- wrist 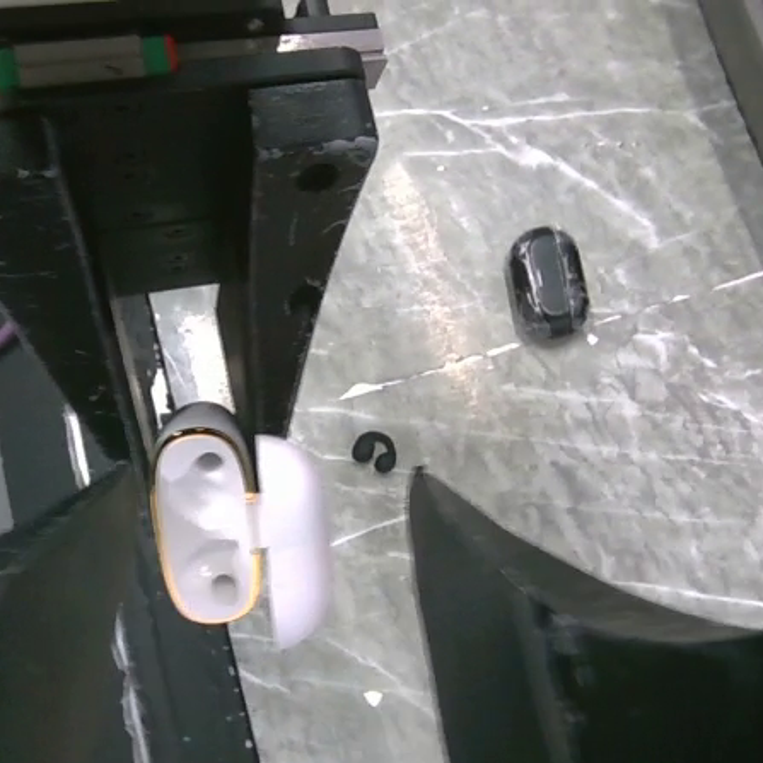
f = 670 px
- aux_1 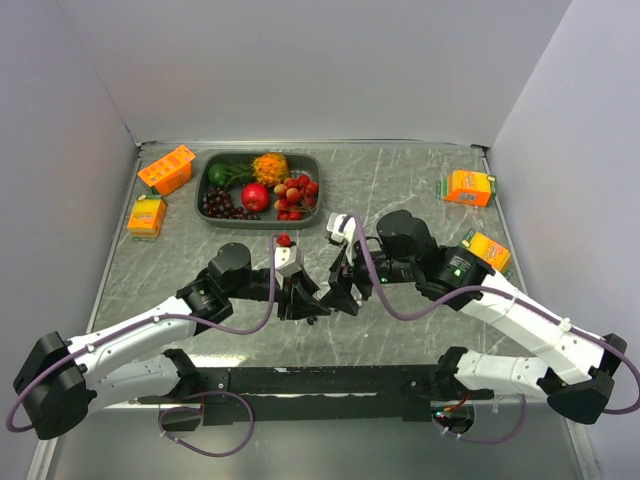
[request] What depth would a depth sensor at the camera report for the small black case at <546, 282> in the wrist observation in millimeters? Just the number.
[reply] 381
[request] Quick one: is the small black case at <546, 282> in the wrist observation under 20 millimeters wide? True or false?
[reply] false
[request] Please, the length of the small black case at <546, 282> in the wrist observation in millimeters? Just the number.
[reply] 66
